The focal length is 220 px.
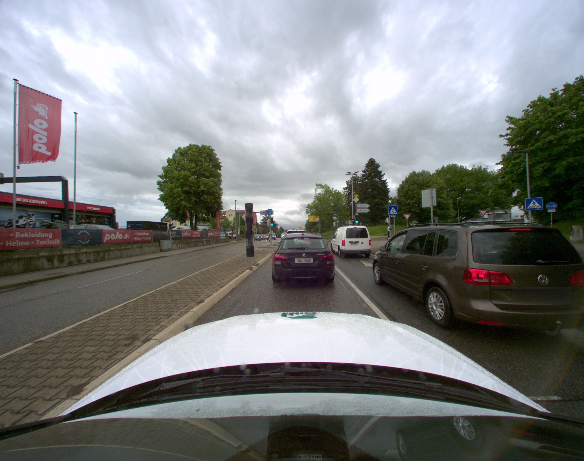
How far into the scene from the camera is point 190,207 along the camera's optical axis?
118 ft

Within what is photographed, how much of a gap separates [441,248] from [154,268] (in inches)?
453

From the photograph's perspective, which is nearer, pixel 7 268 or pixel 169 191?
pixel 7 268

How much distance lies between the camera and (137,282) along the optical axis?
23.2 feet

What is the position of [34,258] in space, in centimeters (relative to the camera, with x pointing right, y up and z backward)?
(-1242, -136, -1036)

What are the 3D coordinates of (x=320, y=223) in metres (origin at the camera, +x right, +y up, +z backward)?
(7.27, 1.59, -65.38)

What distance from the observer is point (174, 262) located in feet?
41.2

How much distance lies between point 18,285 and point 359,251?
46.3 ft

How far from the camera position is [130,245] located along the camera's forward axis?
54.4 feet

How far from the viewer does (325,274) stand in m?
5.65

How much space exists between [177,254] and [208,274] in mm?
14026

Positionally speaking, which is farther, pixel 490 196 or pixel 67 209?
pixel 490 196

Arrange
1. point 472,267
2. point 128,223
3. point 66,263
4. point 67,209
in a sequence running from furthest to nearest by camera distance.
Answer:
point 128,223
point 67,209
point 66,263
point 472,267

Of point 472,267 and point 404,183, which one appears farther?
point 404,183

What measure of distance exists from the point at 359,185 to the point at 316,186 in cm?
1380

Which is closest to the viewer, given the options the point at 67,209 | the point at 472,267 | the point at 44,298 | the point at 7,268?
the point at 472,267

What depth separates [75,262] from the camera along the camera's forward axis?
12.3m

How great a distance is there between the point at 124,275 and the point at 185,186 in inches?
1175

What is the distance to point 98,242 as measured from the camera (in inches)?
552

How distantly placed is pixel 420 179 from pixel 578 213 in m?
33.8

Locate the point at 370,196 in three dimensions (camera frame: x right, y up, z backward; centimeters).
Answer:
(1940, 846, -5722)

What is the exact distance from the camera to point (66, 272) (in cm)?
1174

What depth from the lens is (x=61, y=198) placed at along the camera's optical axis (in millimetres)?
27288
